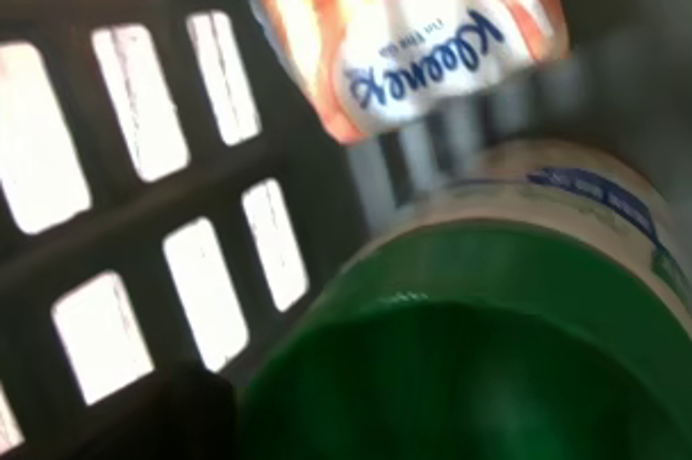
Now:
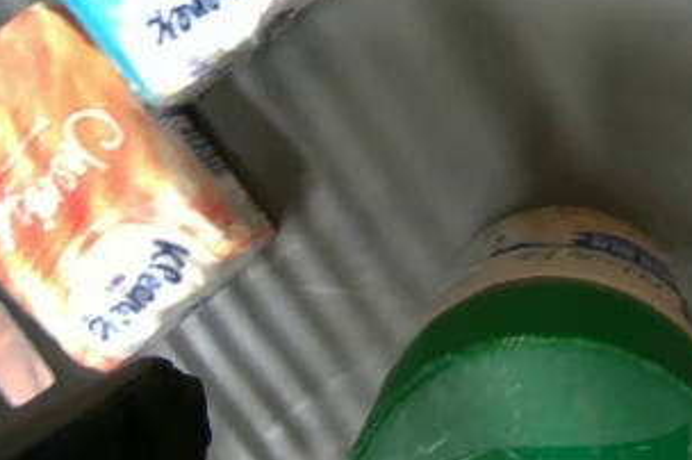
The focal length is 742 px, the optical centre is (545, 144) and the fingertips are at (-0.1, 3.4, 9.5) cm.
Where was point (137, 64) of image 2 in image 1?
out of view
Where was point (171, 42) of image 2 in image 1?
out of view
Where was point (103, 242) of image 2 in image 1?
out of view
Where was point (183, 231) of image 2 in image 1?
[510, 11]
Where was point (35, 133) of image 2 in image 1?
out of view
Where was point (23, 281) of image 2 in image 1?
[289, 2]
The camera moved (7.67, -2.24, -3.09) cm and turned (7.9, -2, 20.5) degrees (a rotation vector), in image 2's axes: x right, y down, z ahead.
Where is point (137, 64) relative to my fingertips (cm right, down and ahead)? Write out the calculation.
In image 1: out of view, so can't triangulate
Estimated depth ≈ 16.8 cm
Right of the camera = (x − centre x) × depth / focal length = (137 − 545) × 16.8 / 742 = -9.2 cm
Down from the camera = (y − centre y) × depth / focal length = (64 − 144) × 16.8 / 742 = -1.8 cm
Offset = (right, down, depth) − fingertips = (-9.2, -1.8, 16.8) − (-0.1, 3.4, 9.5) = (-9.1, -5.2, 7.3) cm
Between the fingers? no
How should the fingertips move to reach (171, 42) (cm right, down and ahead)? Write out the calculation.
In image 1: out of view, so can't triangulate
Estimated depth ≈ 16.7 cm
Right of the camera = (x − centre x) × depth / focal length = (171 − 545) × 16.7 / 742 = -8.4 cm
Down from the camera = (y − centre y) × depth / focal length = (42 − 144) × 16.7 / 742 = -2.3 cm
Offset = (right, down, depth) − fingertips = (-8.4, -2.3, 16.7) − (-0.1, 3.4, 9.5) = (-8.3, -5.7, 7.2) cm
Between the fingers? no
